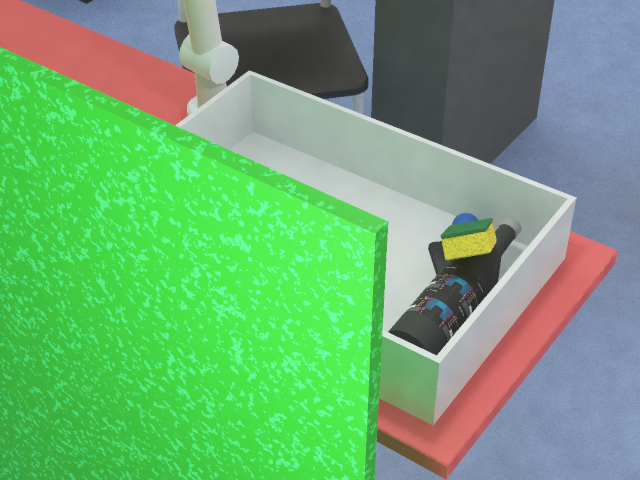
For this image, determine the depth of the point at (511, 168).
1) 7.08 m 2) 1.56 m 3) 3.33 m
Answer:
3)
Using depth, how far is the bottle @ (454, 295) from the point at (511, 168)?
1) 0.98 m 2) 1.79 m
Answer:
2)
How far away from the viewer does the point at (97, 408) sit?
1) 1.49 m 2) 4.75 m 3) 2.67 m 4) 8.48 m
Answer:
1)
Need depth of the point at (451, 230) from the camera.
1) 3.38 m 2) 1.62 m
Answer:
2)
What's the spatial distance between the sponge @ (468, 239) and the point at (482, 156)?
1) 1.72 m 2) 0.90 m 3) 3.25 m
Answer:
1)
